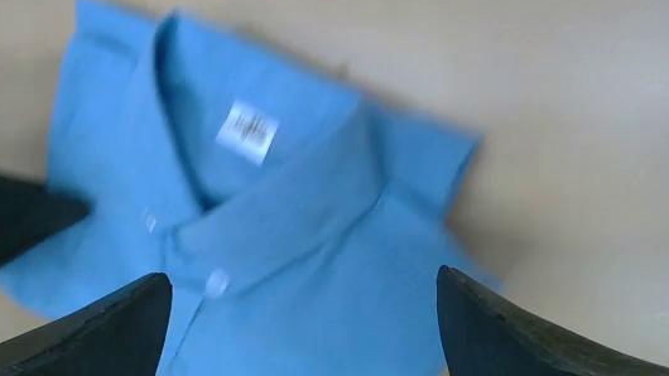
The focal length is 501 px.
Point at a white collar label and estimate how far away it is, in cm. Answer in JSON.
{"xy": [248, 130], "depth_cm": 26.1}
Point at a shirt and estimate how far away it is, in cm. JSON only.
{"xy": [266, 290], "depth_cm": 27.6}
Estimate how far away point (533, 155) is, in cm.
23.6
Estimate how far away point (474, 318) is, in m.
0.12
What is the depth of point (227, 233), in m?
0.26
